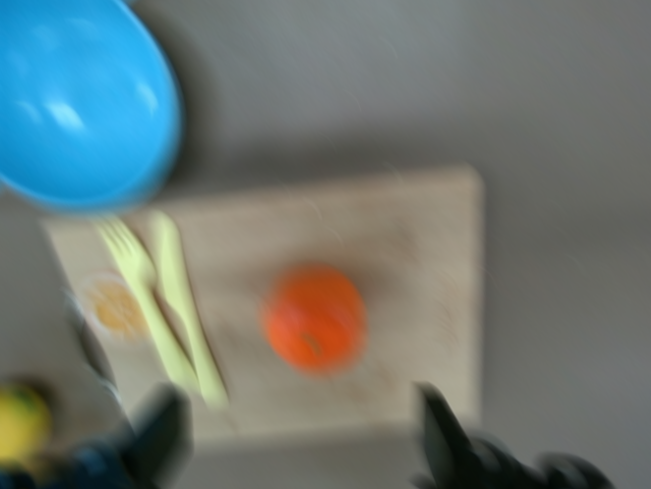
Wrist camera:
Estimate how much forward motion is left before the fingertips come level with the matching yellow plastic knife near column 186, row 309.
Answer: ~158 mm
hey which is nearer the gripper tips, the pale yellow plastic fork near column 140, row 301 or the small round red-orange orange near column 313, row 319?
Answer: the small round red-orange orange
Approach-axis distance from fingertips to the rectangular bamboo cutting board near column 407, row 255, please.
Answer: ~151 mm
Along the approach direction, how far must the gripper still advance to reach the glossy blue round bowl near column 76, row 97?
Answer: ~116 mm
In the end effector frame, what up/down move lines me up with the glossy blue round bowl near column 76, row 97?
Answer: up by 156 mm
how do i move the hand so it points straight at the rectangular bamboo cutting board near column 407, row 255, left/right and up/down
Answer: right by 72 mm and up by 44 mm
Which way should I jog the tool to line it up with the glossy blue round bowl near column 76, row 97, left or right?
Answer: left
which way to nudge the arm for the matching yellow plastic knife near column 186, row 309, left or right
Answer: left
